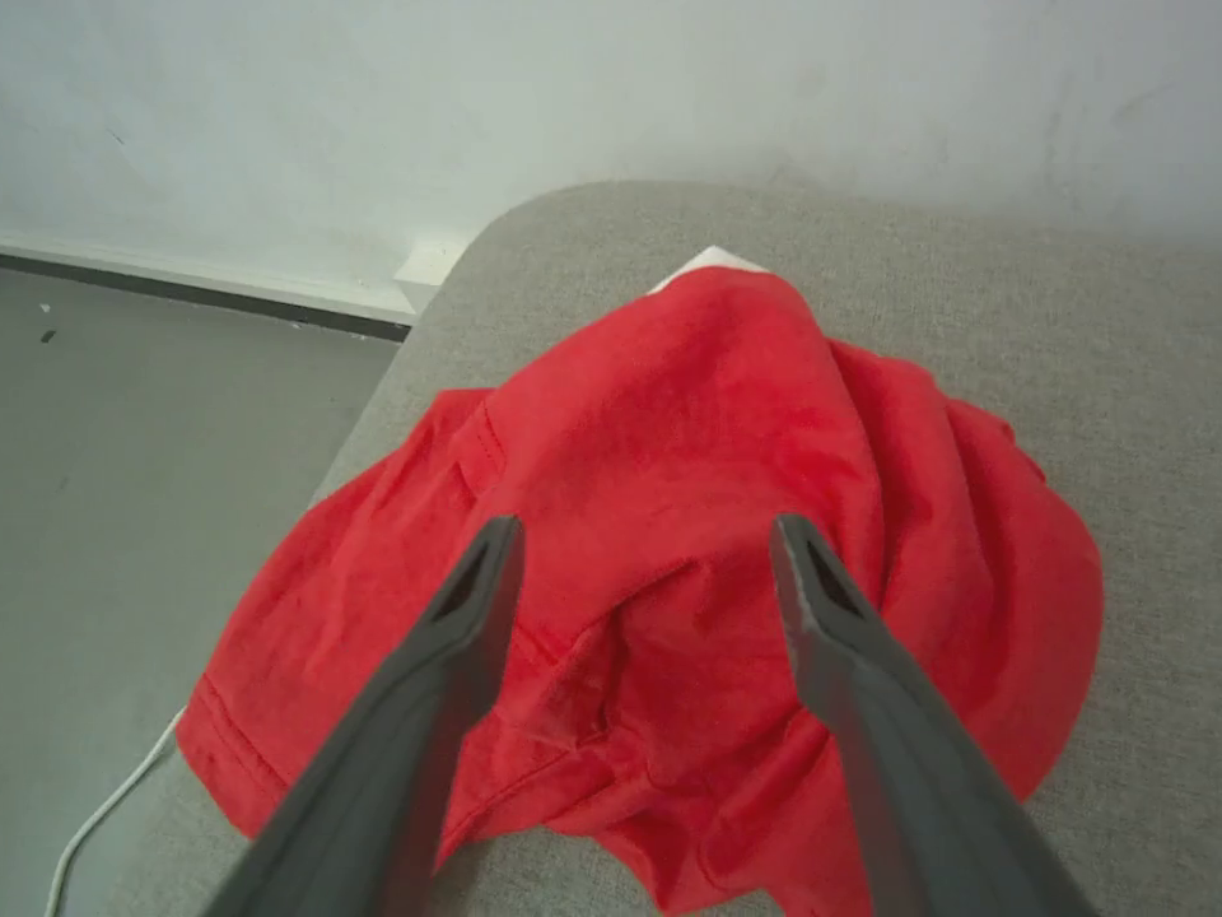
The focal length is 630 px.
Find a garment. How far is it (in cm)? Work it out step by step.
Pixel: (694, 422)
Opposite edges: (608, 848), (715, 268)
Apparent size = √((715 − 608)² + (848 − 268)²) = 590 px
Real size ≈ 16.9 cm
Distance from the camera = focal length × real size / apparent size = 630 × 16.9 / 590 = 18.0 cm
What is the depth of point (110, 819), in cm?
55.8
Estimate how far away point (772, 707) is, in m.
0.151
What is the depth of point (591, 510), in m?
0.175
